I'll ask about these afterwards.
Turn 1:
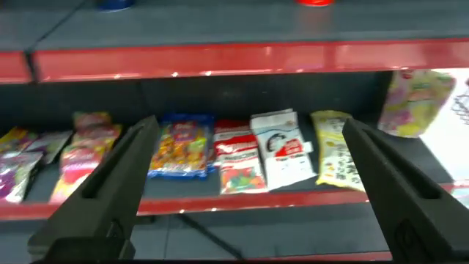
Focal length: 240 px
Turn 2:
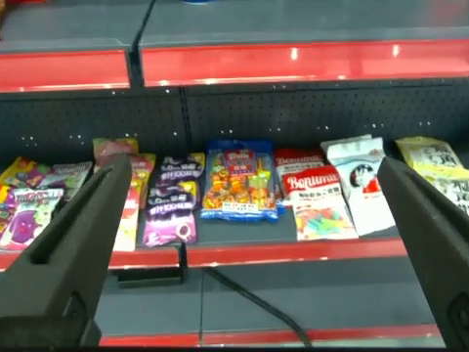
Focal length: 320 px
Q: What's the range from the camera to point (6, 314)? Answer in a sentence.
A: The camera is separated from point (6, 314) by 2.5 inches.
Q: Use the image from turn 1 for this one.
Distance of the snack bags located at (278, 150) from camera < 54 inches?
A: yes
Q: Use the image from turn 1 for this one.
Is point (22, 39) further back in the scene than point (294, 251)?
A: no
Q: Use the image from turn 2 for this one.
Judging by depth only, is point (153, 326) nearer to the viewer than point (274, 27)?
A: no
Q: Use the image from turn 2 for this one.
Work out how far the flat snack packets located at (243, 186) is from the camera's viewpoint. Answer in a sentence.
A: The flat snack packets located at (243, 186) have a depth from the camera of 27.4 inches.
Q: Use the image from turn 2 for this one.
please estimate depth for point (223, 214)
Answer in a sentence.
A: The scene depth at point (223, 214) is 25.6 inches.
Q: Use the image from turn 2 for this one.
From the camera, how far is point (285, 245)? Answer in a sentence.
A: Point (285, 245) sits 24.9 inches from the camera.
